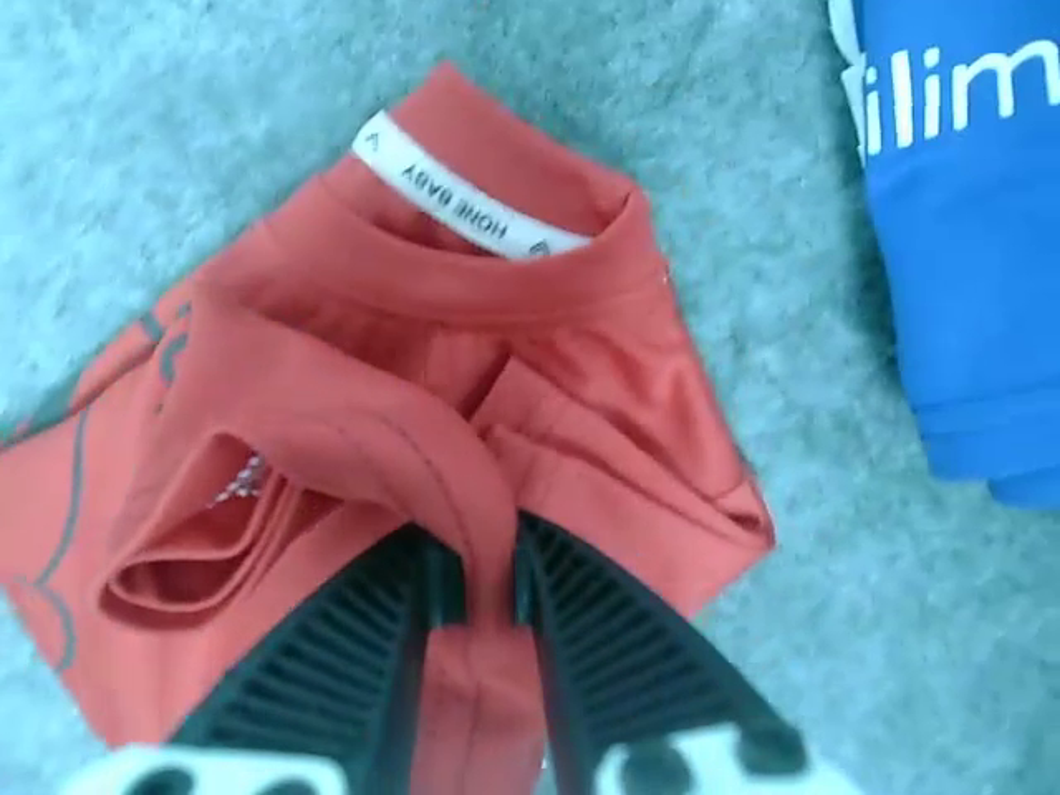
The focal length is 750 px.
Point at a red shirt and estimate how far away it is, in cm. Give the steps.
Pixel: (565, 348)
Opposite edges: (128, 741), (663, 257)
Size in the image = sqrt((663 - 128)^2 + (741 - 257)^2) = 721 px
Actual size ≈ 15.3 cm
Depth = focal length * actual size / size in the image = 750 * 15.3 / 721 = 15.9 cm
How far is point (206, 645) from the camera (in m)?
0.144
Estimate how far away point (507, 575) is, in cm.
12.7
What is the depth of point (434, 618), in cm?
11.6
